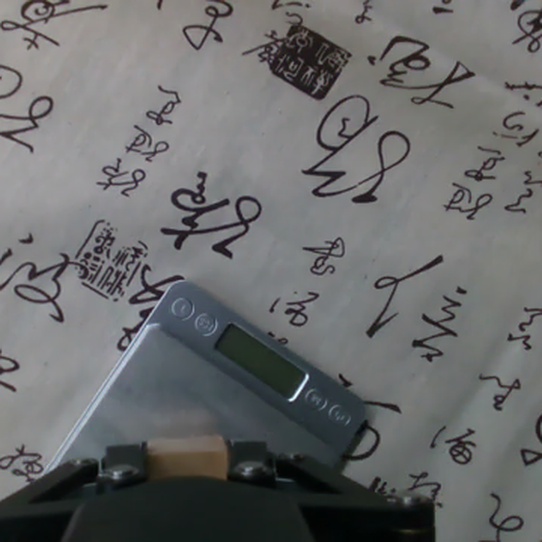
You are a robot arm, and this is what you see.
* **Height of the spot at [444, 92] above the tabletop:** 0.027 m
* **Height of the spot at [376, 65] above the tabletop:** 0.023 m
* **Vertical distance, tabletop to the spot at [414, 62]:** 0.032 m
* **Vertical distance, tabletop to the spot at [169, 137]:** 0.000 m
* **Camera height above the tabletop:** 0.313 m
